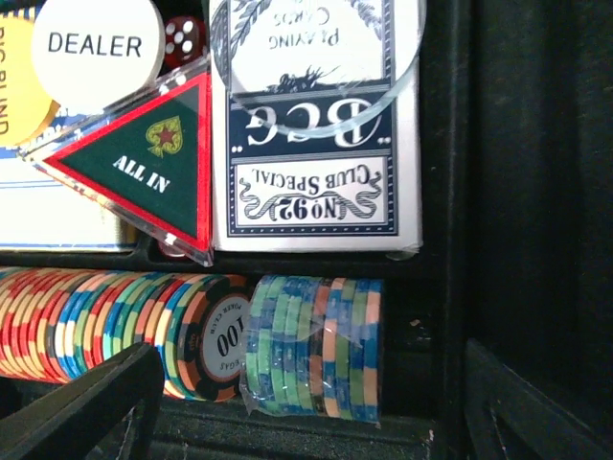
Prompt: What is the up/down distance the TCP must travel in the tool frame to align with the white DEALER button near (x=97, y=48)? (in cm) Use a full sentence.
Response: In the end effector frame, the vertical misalignment between the approach axis and the white DEALER button near (x=97, y=48) is 7.4 cm up.

Prompt: Where do I need to move, side to side and up and down, to be pointing at the blue-backed card deck near (x=341, y=192)? (in cm) Use a full sentence.
Response: Aiming the tool tip at the blue-backed card deck near (x=341, y=192) without moving forward requires 0.9 cm right and 3.5 cm up.

Prompt: Do I correct left or right to get aligned with the white DEALER button near (x=97, y=48)? Use a full sentence.
Response: Relative to the gripper, the white DEALER button near (x=97, y=48) is on the left.

Prompt: how far ahead along the gripper direction is the white DEALER button near (x=97, y=48)
(in cm) Use a full sentence.
Response: The fingertips would draw even with the white DEALER button near (x=97, y=48) after a forward move of 6.6 cm.

